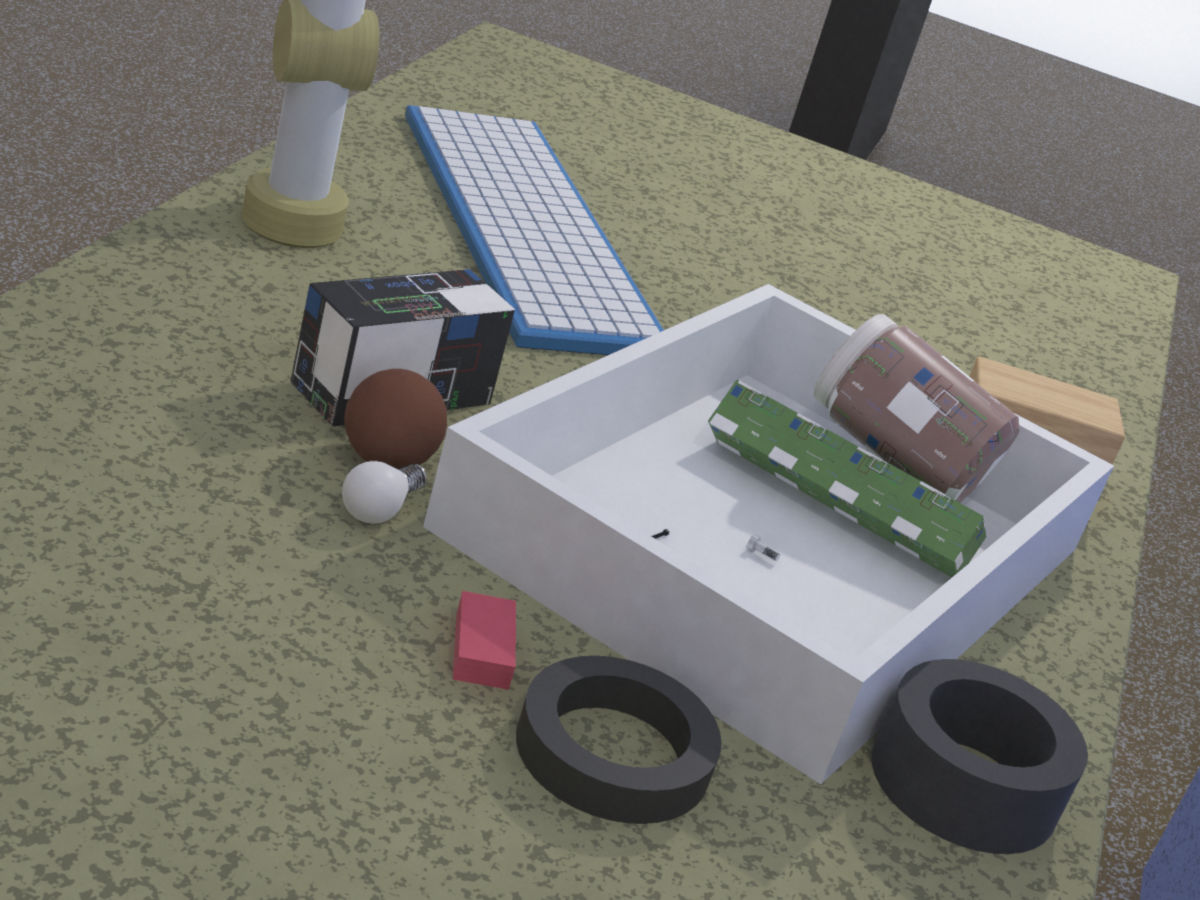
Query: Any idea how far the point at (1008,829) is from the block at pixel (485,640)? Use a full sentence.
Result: The direct distance between the point at (1008,829) and the block at pixel (485,640) works out to 0.31 m.
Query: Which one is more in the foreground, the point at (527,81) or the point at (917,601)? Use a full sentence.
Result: Comparing the point at (527,81) with the point at (917,601), the nearer to the camera is the point at (917,601).
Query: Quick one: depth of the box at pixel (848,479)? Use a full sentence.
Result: The depth of the box at pixel (848,479) is 1.26 m.
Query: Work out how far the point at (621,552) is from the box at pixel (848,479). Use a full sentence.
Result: From the point at (621,552) to the box at pixel (848,479) it is 0.25 m.
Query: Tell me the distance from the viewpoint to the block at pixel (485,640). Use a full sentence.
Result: The block at pixel (485,640) has a depth from the camera of 1.04 m.
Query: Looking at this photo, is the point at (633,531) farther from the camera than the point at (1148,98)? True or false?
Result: False
